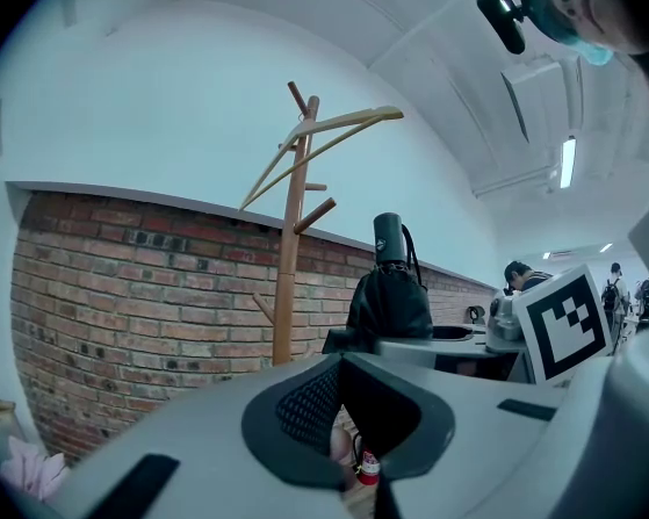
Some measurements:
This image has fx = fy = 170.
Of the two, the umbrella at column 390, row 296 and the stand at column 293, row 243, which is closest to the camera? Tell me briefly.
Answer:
Closer: the umbrella
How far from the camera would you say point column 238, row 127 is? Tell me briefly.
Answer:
Close to 520 millimetres.
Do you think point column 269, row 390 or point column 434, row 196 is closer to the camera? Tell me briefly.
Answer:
Point column 269, row 390 is in front.
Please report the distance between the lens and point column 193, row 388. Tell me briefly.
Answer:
Somewhere near 445 millimetres.
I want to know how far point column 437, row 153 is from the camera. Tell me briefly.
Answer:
1437 millimetres.
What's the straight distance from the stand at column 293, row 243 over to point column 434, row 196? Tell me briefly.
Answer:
roughly 1352 millimetres
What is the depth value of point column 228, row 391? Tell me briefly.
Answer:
Roughly 60 millimetres.
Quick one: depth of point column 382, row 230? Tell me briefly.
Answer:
Maybe 195 millimetres.
